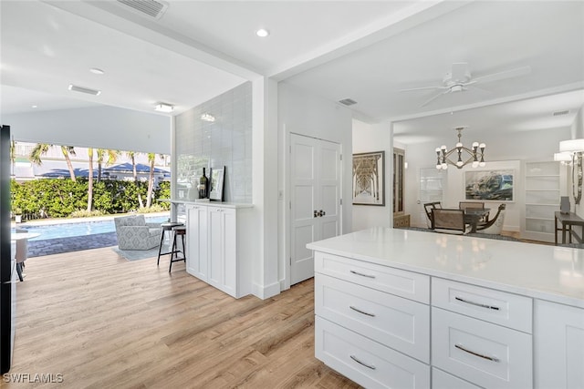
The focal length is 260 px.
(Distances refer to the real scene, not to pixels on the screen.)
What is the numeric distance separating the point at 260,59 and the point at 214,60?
1.62ft

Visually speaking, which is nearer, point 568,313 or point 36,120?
point 568,313

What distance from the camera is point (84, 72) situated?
126 inches

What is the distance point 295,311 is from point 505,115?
573 cm

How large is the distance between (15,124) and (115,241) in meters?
3.12

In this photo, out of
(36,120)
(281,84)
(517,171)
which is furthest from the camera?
(517,171)

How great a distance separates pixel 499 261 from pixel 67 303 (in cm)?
411

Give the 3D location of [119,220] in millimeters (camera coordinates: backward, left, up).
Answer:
(-5656, 3738, -555)

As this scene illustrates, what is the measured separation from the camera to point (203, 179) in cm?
411

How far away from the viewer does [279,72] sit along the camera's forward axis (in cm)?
302

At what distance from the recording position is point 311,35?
2.43m

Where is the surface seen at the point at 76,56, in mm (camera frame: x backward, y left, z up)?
(-2791, 2314, 1487)

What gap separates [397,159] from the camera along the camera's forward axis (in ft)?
24.2

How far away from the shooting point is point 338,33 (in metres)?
2.39

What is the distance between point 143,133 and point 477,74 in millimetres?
7349

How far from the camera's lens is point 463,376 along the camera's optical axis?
1.28 meters

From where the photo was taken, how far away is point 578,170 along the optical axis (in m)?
4.98

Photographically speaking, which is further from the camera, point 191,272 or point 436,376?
point 191,272

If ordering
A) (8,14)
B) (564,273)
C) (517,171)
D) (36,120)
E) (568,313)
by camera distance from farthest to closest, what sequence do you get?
(517,171) > (36,120) > (8,14) > (564,273) > (568,313)

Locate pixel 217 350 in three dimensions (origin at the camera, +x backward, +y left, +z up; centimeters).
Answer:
(-213, 61, -128)

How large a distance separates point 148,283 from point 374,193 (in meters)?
4.40

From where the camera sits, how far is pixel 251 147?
3.40 metres

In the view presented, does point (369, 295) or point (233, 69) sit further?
point (233, 69)
